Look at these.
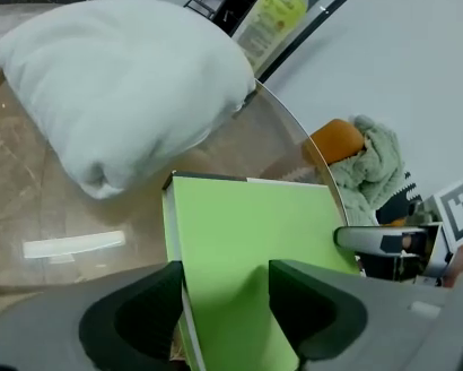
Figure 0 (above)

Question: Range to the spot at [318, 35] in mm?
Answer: 965 millimetres

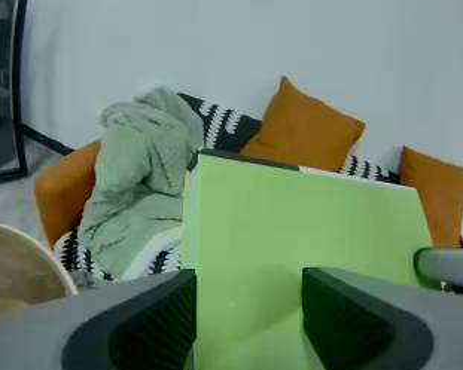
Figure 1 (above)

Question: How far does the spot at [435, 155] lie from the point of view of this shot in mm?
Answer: 835 millimetres

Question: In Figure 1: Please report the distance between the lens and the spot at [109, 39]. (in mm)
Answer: 906 millimetres

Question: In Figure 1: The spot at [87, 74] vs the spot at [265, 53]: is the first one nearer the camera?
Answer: no

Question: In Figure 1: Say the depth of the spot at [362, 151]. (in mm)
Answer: 916 millimetres

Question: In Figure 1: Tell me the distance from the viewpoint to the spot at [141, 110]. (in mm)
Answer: 708 millimetres

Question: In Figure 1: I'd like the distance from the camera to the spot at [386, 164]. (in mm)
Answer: 918 millimetres

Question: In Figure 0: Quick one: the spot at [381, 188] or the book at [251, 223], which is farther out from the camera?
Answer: the spot at [381, 188]

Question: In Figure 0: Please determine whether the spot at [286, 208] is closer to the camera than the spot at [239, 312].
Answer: no

